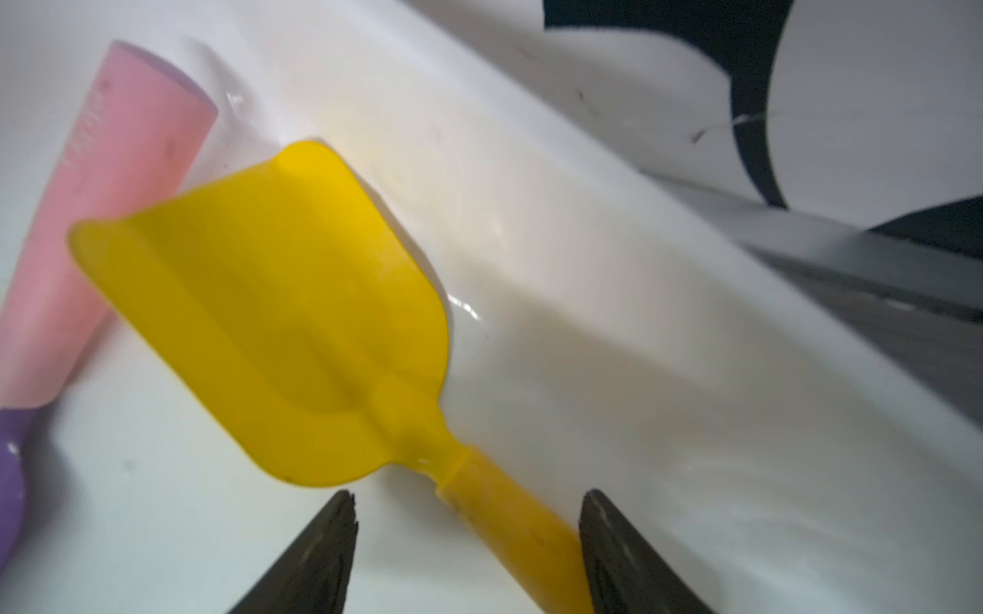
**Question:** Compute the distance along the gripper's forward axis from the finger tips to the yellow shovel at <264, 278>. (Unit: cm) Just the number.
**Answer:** 3.3

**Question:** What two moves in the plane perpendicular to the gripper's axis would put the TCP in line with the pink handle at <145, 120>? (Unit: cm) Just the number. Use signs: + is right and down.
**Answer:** (-9.6, -8.9)

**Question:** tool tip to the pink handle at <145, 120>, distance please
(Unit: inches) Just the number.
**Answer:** 5.5

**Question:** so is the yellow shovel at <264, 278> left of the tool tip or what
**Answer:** yes

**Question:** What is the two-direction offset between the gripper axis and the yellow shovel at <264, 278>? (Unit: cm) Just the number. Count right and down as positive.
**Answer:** (-6.3, -5.0)

